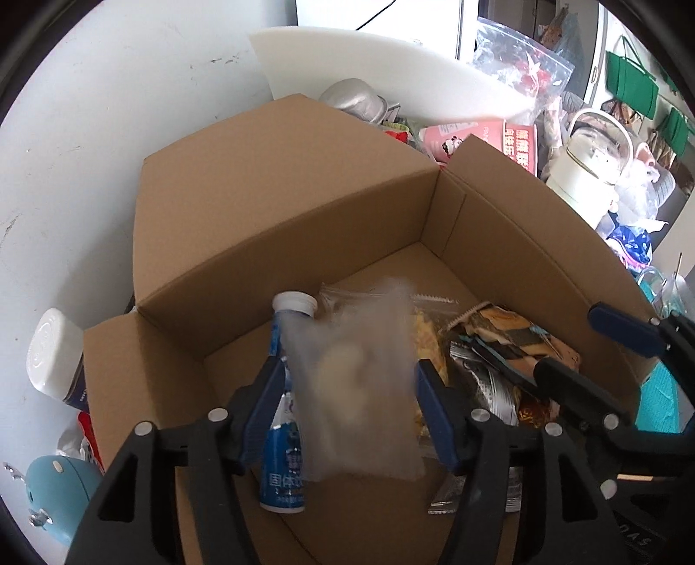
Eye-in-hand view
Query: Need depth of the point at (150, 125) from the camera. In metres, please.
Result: 0.237 m
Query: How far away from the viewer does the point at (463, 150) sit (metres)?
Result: 0.165 m
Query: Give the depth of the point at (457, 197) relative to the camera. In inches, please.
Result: 7.3 in
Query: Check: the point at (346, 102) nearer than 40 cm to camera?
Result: yes
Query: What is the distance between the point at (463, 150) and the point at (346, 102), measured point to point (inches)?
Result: 7.6 in
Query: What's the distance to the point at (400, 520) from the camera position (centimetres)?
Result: 12.7 cm
